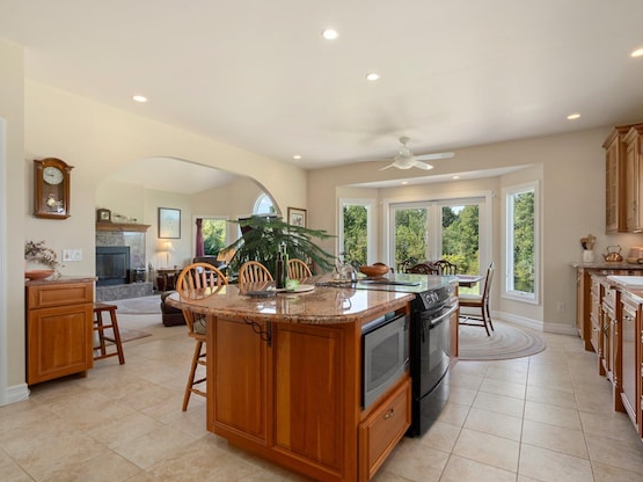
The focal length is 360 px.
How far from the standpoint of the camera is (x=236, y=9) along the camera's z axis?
7.69 ft

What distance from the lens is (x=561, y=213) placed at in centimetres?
471

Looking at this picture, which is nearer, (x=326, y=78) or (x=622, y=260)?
(x=326, y=78)

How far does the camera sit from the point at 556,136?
474 centimetres

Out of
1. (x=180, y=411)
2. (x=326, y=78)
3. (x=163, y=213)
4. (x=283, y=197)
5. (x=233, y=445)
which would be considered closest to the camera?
(x=233, y=445)

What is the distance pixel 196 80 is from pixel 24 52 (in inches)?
50.0

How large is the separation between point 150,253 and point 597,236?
31.0ft

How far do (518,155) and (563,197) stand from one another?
2.73ft

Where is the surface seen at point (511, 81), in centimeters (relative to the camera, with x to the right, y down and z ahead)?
(175, -146, 324)

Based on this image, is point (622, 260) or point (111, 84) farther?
point (622, 260)

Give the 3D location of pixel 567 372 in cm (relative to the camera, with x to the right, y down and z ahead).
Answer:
(230, 123, 329)

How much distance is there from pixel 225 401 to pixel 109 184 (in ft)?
26.8

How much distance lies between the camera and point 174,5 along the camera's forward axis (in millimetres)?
2302

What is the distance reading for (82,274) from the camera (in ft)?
11.9

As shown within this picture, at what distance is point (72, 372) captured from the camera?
3.14 m

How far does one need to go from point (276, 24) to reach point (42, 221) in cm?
277

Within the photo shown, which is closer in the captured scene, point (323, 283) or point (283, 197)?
point (323, 283)

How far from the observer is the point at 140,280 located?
904cm

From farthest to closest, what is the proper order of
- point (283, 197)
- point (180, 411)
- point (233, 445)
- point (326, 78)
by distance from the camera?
point (283, 197) > point (326, 78) > point (180, 411) > point (233, 445)

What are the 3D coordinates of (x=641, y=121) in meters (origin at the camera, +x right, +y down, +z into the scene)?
(3.78, -1.42, 4.14)

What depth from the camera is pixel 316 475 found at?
170 centimetres

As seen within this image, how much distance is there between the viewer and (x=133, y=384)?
3132 mm

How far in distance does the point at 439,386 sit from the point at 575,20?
2.65m
